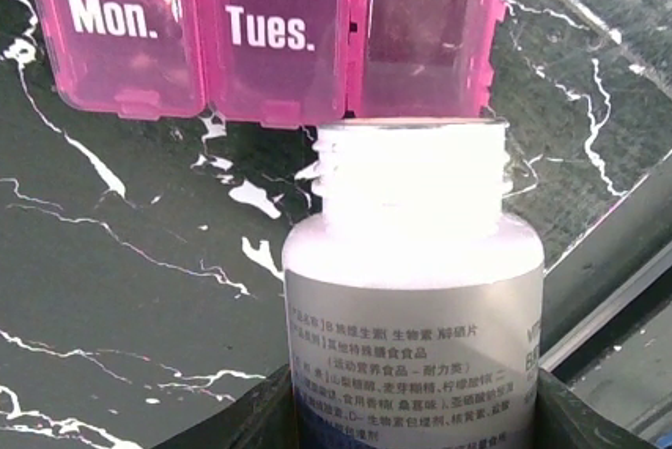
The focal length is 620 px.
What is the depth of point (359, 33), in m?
0.12
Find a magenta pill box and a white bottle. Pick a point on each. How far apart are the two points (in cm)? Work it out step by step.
Magenta pill box: pixel (282, 19), depth ≈ 11.5 cm
White bottle: pixel (414, 281), depth ≈ 9.9 cm
Difference across the image ≈ 5.5 cm
Depth difference = 11.5 − 9.9 = 1.6 cm
Straight-line distance = √(difference across the image² + depth difference²) = √(5.5² + 1.6²) = 5.7 cm
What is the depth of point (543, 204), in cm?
17.5
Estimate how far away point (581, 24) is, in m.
0.14
